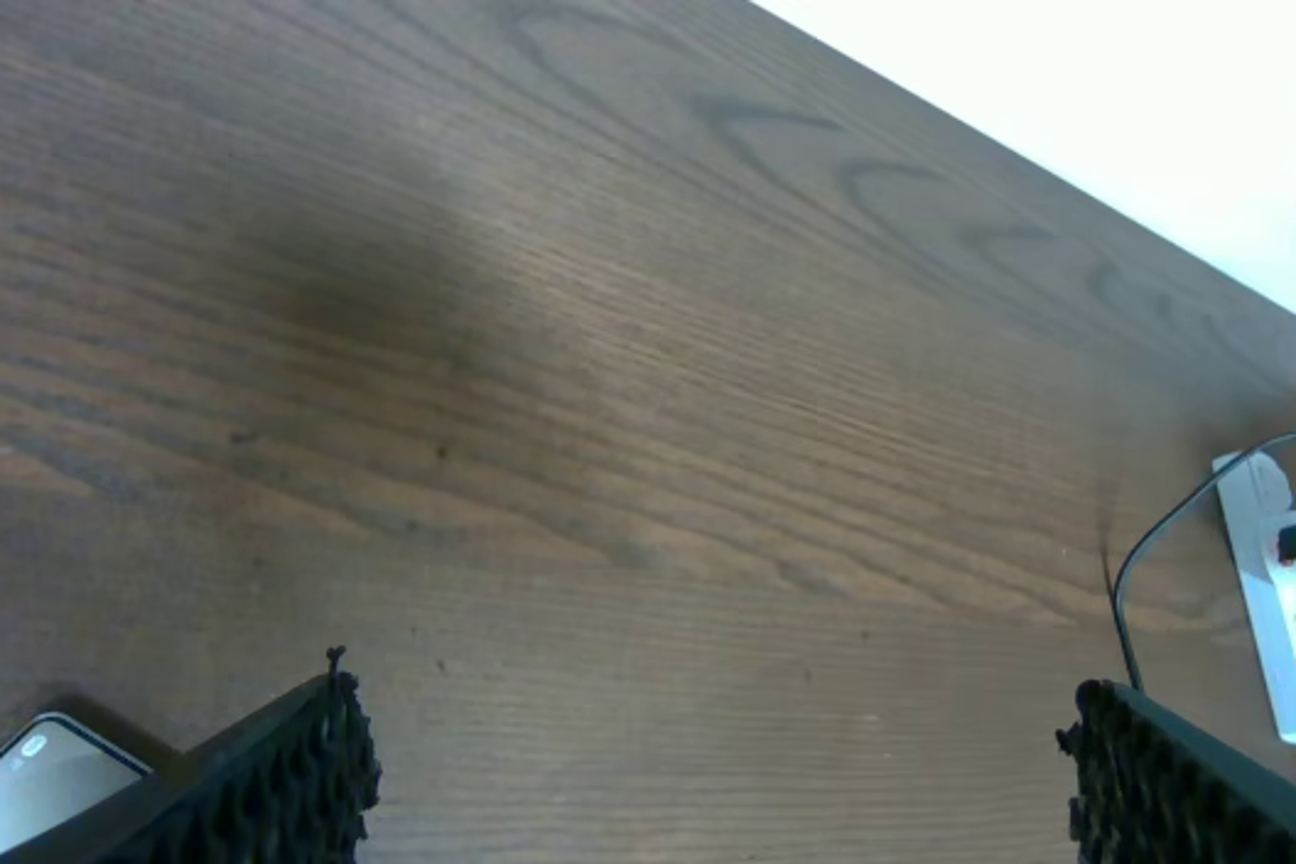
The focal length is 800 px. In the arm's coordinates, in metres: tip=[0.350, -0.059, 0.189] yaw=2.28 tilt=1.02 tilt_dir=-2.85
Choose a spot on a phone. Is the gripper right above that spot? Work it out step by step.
Phone: pixel (60, 769)
Going straight down, the gripper lands at: (386, 773)
Error right in the picture ≈ -0.079 m
Error up in the picture ≈ -0.002 m
Picture right, in the arm's axes = (cos(yaw), sin(yaw)) = (cos(2.28), sin(2.28)) = (-0.651, 0.759)
Picture up, in the arm's axes = (-sin(yaw), cos(yaw)) = (-0.759, -0.651)
Move = error right × picture right + error up × picture up = -0.079 × (-0.651, 0.759) + (-0.002) × (-0.759, -0.651) = (0.053, -0.059) m
Goal = tip + move = (0.350, -0.059) + (0.053, -0.059) = (0.403, -0.118) m
Length of the move = √(0.053² + (-0.059)²) = 0.079 m
Lined up (within 0.02 m)? 0.079 ≥ 0.02, so no
